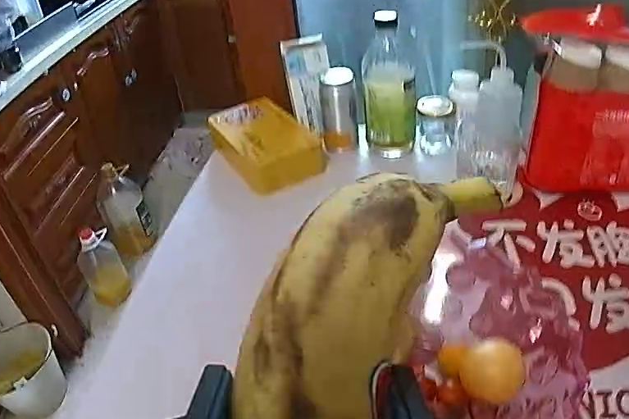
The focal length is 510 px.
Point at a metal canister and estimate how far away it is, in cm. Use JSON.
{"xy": [336, 80], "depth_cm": 64.8}
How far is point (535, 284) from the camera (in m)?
0.407
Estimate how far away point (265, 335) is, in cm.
10.3
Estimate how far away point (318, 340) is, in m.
0.099
